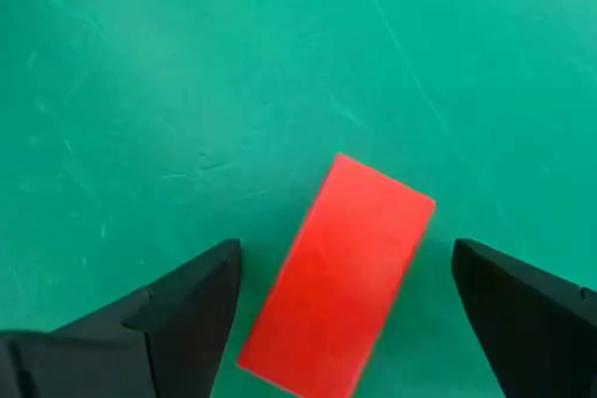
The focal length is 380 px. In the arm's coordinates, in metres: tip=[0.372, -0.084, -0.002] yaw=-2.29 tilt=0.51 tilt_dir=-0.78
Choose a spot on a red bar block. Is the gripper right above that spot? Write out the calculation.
Red bar block: pixel (342, 274)
Spot straight below the gripper: (346, 253)
Offset right in the picture ≈ -0.002 m
Offset up in the picture ≈ -0.005 m
Picture right, in the arm's axes = (cos(yaw), sin(yaw)) = (cos(-2.29), sin(-2.29)) = (-0.659, -0.752)
Picture up, in the arm's axes = (-sin(yaw), cos(yaw)) = (0.752, -0.659)
Move = offset right * picture right + offset up * picture up = -0.002 * (-0.659, -0.752) + (-0.005) * (0.752, -0.659) = (-0.002, 0.005) m
Target = tip + move = (0.372, -0.084) + (-0.002, 0.005) = (0.370, -0.079) m
Length of the move = sqrt((-0.002)^2 + 0.005^2) = 0.005 m
Lined up (within 0.02 m)? 0.005 < 0.02, so yes
